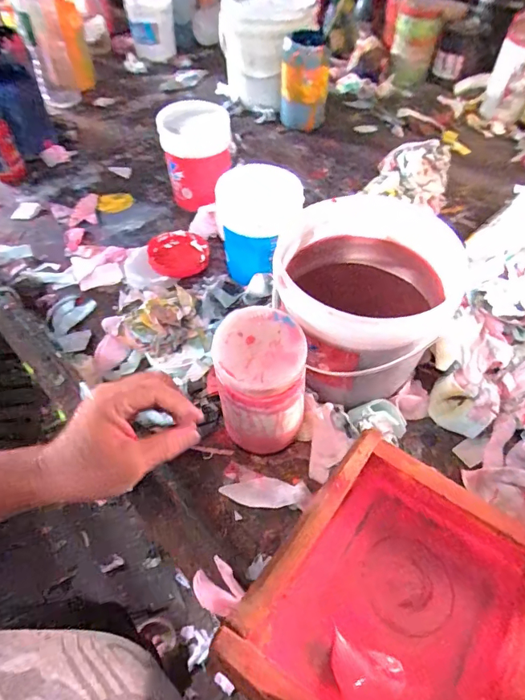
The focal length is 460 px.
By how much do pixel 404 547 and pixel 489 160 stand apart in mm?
795

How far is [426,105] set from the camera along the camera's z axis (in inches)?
39.75

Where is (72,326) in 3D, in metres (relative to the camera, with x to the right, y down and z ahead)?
(-0.282, -0.035, 0.687)

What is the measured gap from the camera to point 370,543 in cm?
46.5

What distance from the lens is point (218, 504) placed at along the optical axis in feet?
1.712

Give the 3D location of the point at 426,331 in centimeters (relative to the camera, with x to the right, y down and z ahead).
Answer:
(16.3, -1.9, 46.1)

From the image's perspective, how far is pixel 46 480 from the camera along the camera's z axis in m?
0.379

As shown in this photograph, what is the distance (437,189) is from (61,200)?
674 mm

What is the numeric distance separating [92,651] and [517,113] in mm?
1188

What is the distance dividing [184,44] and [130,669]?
4.403 ft

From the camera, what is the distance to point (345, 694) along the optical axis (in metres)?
0.373

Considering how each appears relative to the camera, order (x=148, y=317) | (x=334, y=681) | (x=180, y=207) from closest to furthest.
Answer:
(x=334, y=681)
(x=148, y=317)
(x=180, y=207)

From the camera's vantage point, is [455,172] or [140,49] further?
[140,49]

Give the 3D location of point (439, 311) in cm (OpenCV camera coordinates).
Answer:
(17.2, -3.8, 44.9)

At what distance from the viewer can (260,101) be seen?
1.022m

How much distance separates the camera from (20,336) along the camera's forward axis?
655 millimetres

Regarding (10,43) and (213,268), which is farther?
(10,43)

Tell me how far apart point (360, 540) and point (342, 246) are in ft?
1.128

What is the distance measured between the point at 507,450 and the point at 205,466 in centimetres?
35.4

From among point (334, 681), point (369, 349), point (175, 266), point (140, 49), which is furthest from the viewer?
point (140, 49)

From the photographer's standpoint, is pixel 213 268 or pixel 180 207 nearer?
pixel 213 268

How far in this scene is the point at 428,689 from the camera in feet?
1.258

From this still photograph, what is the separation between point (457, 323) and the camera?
58.1 centimetres
